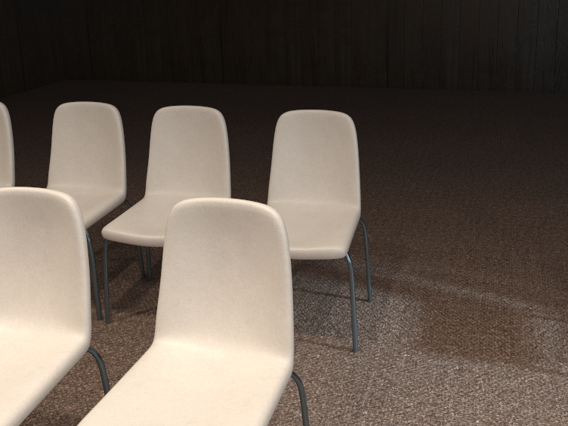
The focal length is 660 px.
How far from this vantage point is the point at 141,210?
3079mm

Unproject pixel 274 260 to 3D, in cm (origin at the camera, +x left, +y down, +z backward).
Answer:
(3, 13, -191)

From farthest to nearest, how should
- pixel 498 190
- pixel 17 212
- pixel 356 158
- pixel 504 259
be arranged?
1. pixel 498 190
2. pixel 504 259
3. pixel 356 158
4. pixel 17 212

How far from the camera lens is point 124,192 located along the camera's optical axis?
330cm

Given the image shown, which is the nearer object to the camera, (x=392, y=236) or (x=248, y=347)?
(x=248, y=347)

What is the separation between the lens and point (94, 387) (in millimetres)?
2669

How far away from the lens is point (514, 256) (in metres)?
3.54

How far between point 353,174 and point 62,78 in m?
7.21

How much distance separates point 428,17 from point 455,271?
191 inches

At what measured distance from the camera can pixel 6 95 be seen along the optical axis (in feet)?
26.6

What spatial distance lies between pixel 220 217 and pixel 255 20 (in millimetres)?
6578

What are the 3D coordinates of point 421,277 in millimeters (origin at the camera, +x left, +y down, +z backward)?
(-692, 319, -3370)

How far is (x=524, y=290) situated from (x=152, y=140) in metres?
1.92

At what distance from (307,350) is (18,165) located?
3.56 m

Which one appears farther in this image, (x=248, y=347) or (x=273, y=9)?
(x=273, y=9)

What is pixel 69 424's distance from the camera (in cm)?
248

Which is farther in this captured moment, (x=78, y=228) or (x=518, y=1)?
(x=518, y=1)

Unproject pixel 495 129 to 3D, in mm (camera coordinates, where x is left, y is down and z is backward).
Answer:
(-1940, -757, -5943)

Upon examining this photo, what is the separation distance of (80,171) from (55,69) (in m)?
6.18

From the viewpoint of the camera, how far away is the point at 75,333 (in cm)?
210

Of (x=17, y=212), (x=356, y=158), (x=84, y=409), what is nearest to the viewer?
(x=17, y=212)

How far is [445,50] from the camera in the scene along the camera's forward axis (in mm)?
7538

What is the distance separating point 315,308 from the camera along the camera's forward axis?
10.3 feet
